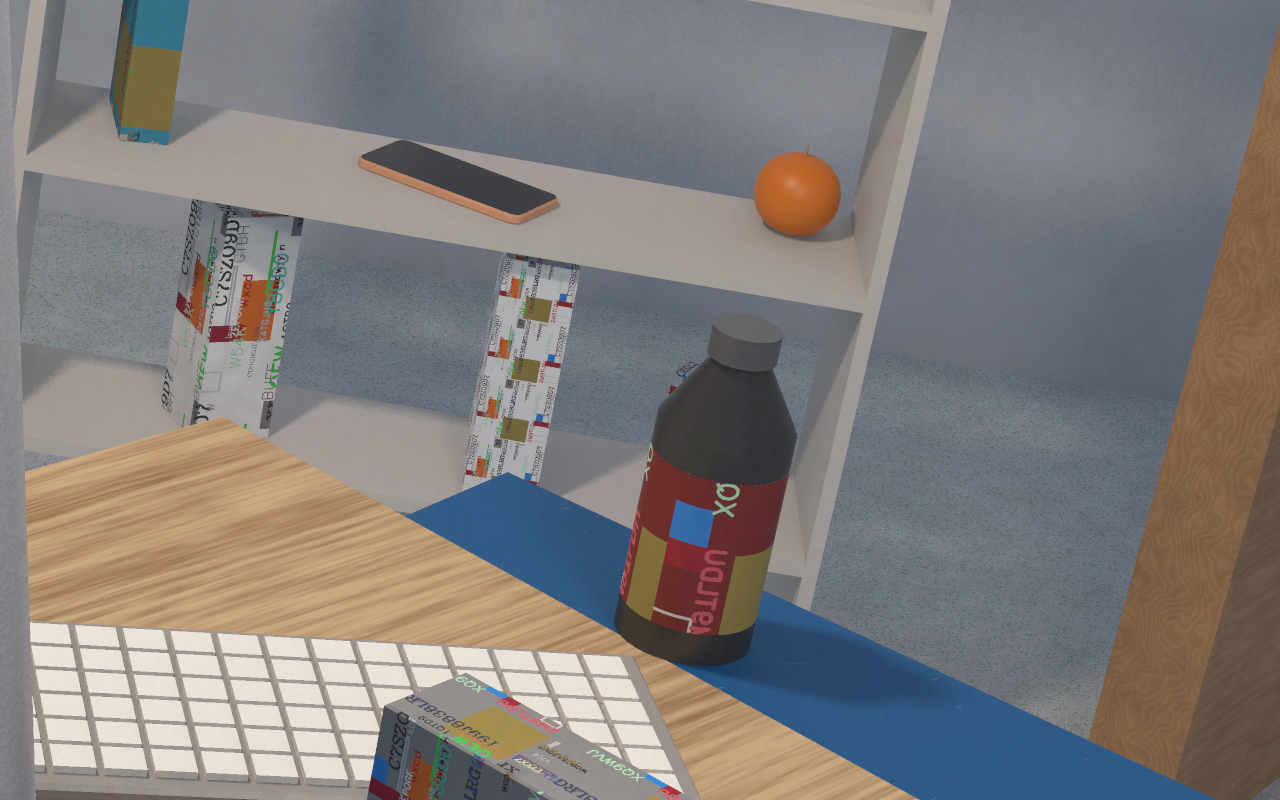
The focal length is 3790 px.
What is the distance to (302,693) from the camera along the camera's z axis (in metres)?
1.48

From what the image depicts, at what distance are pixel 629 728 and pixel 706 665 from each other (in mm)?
107

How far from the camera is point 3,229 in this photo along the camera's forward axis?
0.89m

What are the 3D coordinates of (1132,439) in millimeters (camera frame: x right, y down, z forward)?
(534, 43, 4109)

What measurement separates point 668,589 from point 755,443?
7.5cm

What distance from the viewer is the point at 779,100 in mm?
4086

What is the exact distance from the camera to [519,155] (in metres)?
4.11

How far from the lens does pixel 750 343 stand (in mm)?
1562

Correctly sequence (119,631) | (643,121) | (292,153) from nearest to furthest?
(119,631)
(292,153)
(643,121)

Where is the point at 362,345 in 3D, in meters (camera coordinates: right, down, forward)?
(-0.289, -0.057, 3.944)

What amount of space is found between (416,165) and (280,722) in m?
1.61

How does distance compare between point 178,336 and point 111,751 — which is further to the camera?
point 178,336

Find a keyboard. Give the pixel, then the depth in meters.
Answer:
(289, 709), 1.467 meters

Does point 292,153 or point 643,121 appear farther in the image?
point 643,121

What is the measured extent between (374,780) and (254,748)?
0.956ft

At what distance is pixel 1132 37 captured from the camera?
4.07 meters

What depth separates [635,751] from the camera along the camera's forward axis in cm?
148.9

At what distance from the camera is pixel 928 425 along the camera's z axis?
13.241ft
